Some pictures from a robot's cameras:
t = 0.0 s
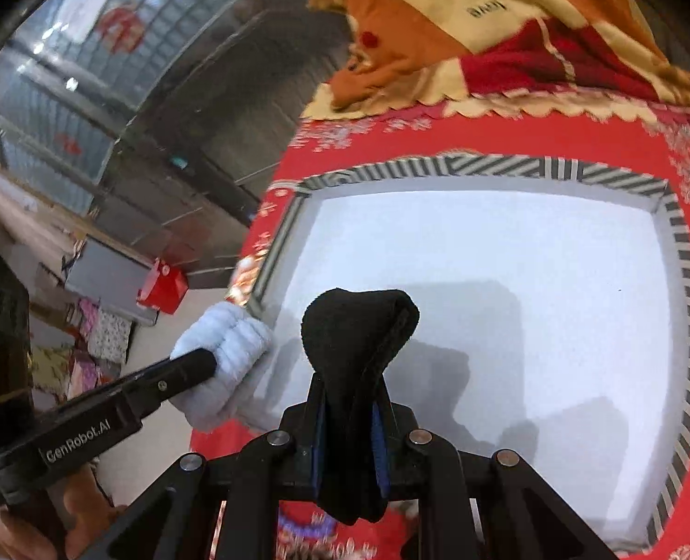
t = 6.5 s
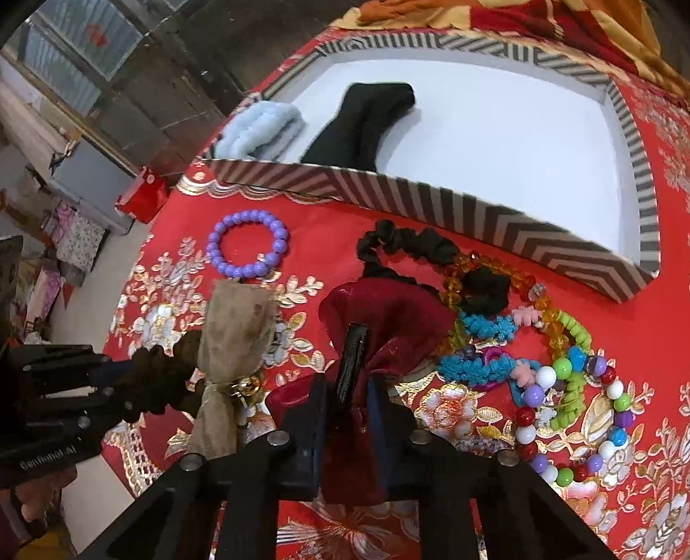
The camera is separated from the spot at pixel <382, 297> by 5in.
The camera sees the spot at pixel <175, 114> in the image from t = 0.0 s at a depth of 28in.
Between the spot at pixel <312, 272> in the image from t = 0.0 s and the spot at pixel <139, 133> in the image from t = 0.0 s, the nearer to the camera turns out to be the spot at pixel <312, 272> in the image from t = 0.0 s.
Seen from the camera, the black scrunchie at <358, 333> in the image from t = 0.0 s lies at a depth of 4in.
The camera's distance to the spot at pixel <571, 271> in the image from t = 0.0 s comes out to 6in.
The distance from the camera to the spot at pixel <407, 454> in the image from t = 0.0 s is 3in.
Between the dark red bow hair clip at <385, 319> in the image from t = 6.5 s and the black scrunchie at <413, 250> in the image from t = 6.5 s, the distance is 2in.
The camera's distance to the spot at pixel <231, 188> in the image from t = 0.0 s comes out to 43in.
